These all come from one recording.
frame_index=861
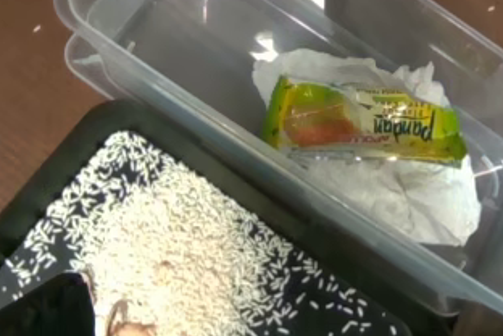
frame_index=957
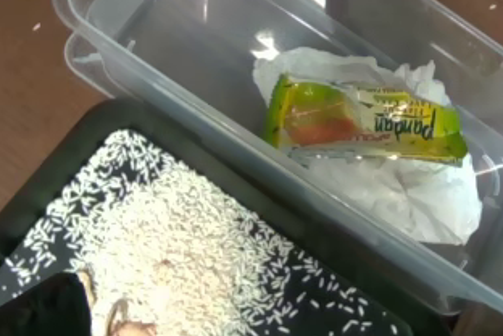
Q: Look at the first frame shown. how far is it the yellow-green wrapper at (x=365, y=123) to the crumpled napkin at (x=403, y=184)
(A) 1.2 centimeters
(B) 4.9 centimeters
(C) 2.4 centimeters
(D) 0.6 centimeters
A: B
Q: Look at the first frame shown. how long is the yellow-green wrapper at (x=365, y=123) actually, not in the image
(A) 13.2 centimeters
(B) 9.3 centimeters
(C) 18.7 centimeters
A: A
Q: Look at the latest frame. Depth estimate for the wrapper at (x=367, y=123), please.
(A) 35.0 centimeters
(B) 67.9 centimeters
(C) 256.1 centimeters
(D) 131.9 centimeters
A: A
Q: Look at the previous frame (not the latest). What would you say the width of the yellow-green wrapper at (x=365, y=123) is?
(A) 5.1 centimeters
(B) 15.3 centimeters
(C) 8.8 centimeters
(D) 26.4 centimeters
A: A
